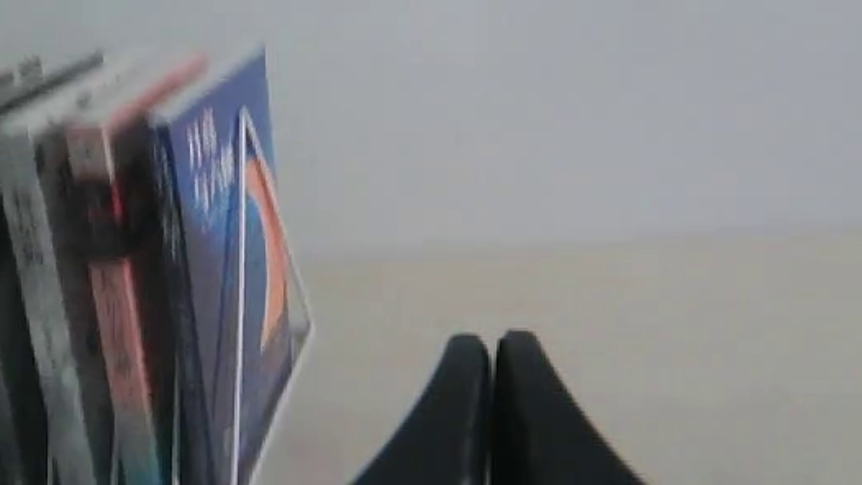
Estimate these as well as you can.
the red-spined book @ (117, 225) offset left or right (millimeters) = 172 to the left
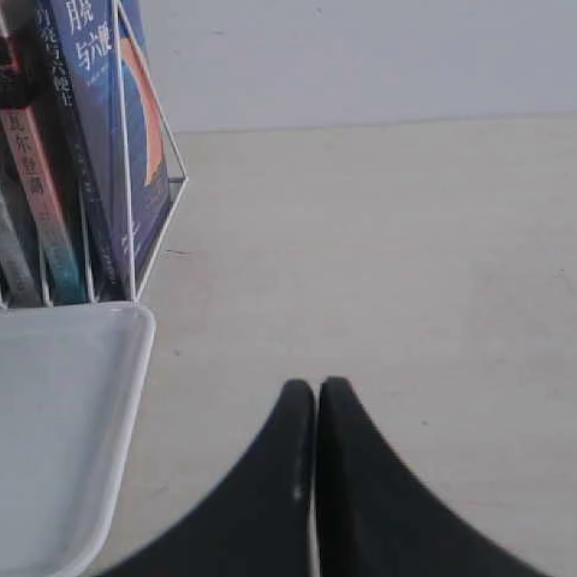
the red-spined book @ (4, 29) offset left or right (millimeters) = 165 to the left
